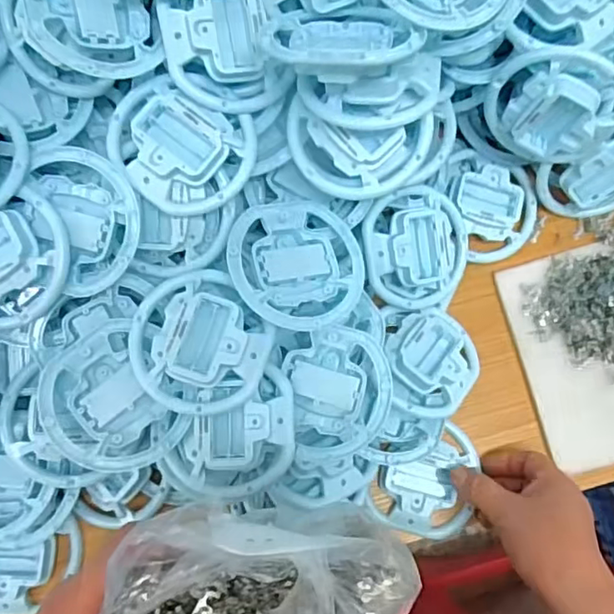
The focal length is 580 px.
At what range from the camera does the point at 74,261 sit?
0.417m

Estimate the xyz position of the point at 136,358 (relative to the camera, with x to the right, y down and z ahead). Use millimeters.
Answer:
(-122, 37, 418)

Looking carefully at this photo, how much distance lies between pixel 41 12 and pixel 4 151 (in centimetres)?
9.9

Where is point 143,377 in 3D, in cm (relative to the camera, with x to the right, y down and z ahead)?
(-11.5, 5.0, 41.1)

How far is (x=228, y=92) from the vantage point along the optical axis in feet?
1.415

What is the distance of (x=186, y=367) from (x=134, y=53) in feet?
0.714

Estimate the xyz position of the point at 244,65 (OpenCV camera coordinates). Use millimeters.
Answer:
(-44, -168, 406)

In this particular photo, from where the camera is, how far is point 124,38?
398 mm

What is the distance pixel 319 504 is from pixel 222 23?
358 mm

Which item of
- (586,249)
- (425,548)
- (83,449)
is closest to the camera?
(83,449)

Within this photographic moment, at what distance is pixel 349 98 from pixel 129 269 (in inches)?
7.96

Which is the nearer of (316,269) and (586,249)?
(316,269)

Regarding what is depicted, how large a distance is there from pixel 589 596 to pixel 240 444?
0.798 feet

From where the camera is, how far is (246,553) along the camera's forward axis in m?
0.211

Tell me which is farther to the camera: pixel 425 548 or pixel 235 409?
pixel 425 548

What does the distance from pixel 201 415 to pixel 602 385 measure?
341mm

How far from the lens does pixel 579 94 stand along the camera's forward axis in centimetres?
42.7

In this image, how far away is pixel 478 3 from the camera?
38.3cm

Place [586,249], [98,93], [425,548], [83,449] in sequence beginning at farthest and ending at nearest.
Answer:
[425,548]
[586,249]
[98,93]
[83,449]

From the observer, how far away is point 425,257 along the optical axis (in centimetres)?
49.6

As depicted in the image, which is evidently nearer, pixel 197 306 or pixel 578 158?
pixel 197 306

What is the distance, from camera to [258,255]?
0.432 meters

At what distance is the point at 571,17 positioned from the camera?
0.421m
